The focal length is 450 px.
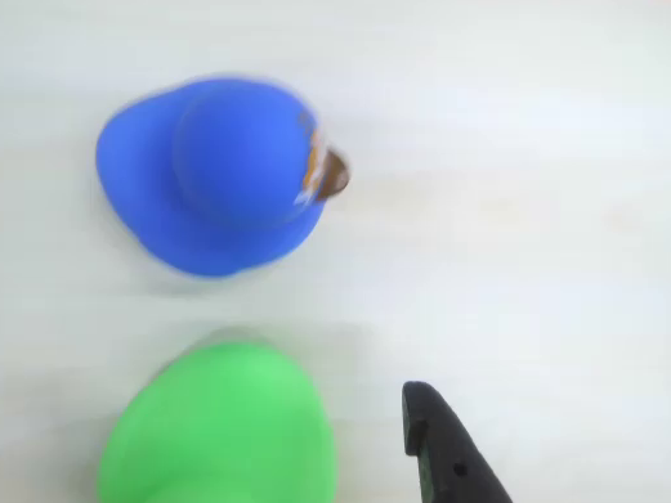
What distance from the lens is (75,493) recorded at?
11.6cm

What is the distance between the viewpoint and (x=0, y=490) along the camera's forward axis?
4.46 inches

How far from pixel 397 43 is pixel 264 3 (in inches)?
1.69

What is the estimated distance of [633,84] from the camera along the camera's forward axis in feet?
0.53

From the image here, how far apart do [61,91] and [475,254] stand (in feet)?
0.44

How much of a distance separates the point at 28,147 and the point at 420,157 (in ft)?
0.38

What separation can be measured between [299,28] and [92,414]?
0.420 feet

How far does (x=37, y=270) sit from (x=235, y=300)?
54 mm

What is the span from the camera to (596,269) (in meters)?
0.15

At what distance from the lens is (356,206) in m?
0.14

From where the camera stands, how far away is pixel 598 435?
14.4 centimetres

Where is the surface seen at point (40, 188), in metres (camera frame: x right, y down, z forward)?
(-0.083, -0.018, 0.123)

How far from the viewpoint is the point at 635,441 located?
0.476 feet

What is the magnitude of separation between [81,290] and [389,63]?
11.5 cm

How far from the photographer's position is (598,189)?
156mm

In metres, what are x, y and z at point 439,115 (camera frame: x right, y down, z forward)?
(0.034, -0.044, 0.148)

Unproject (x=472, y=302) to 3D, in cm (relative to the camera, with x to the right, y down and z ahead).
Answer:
(4.4, 1.7, 14.6)

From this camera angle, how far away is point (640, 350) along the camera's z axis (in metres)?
0.15
